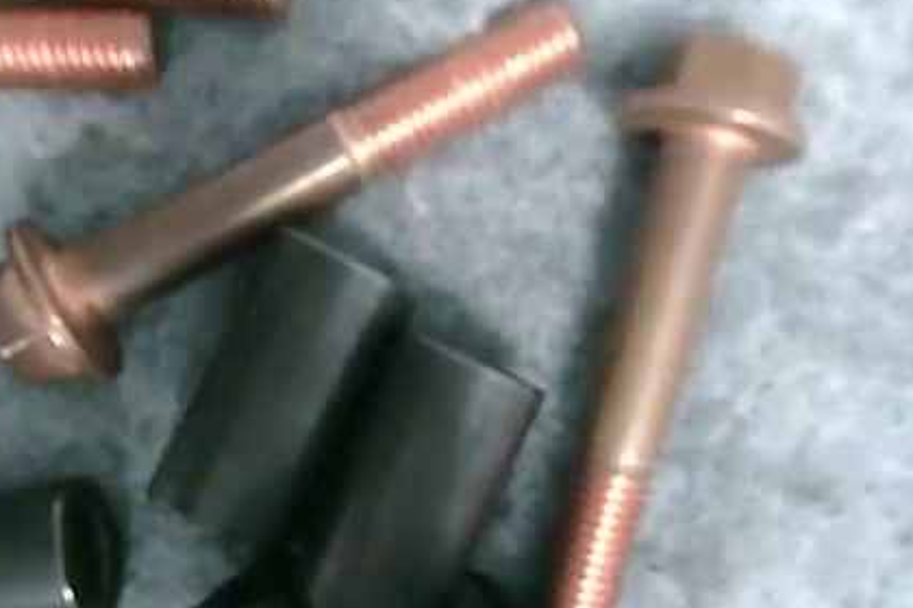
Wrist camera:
If a vertical crop line were drawn between the long bolt at (x=668, y=331) and the slanted bolt at (x=290, y=159), which side, right or left, should you keep to retain the long bolt at (x=668, y=331)?
right
Filling the blank in 'the slanted bolt at (x=290, y=159) is to the ___ of the long bolt at (x=668, y=331)', which word makes it true, right or left?
left
